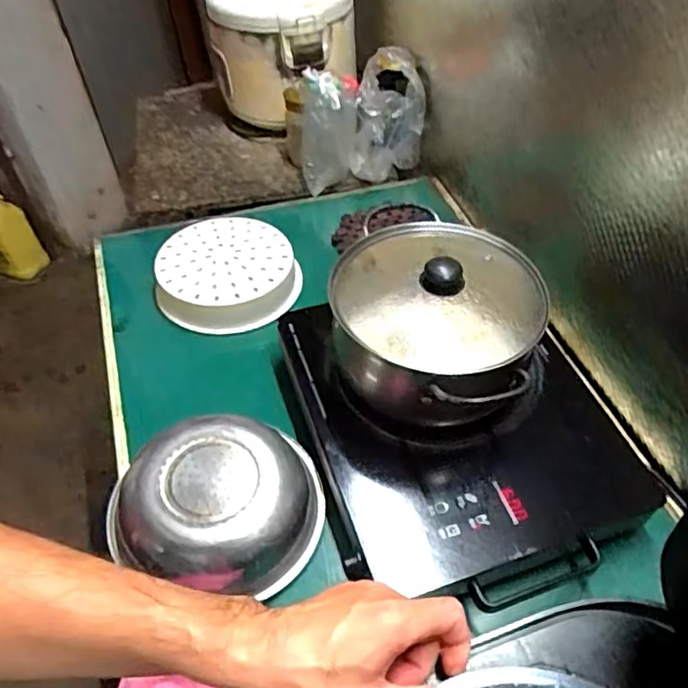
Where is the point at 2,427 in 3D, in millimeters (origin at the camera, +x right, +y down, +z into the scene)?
(-1077, 275, 1972)

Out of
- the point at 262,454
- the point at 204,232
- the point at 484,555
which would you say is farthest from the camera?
the point at 204,232

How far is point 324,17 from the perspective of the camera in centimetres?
117.2

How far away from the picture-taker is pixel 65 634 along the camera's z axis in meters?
0.327

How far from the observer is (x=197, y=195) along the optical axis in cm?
119.0

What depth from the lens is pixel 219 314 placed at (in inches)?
34.02

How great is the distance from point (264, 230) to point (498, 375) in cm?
51.9

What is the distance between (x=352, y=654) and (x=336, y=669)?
1.2 cm

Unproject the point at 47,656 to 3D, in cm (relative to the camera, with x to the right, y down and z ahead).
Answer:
(-16.6, 17.6, 33.4)

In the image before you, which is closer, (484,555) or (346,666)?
(346,666)

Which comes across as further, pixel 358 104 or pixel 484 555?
pixel 358 104

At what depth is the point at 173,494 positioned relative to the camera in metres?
0.578

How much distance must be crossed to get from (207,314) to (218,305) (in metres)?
0.023

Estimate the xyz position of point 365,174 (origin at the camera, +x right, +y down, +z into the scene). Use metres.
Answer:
(0.043, -0.313, 1.167)

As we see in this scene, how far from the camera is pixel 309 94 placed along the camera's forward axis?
1.066 m

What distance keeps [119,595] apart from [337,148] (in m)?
0.928

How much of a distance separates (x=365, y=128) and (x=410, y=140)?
9.8 centimetres

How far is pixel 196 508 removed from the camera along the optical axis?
1.871 ft

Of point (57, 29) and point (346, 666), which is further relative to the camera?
point (57, 29)

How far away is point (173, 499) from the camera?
57.6cm

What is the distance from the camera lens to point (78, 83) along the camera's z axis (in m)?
2.089

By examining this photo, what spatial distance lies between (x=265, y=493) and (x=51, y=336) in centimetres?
175.4

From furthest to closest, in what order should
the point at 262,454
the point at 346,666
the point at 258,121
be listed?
the point at 258,121 → the point at 262,454 → the point at 346,666
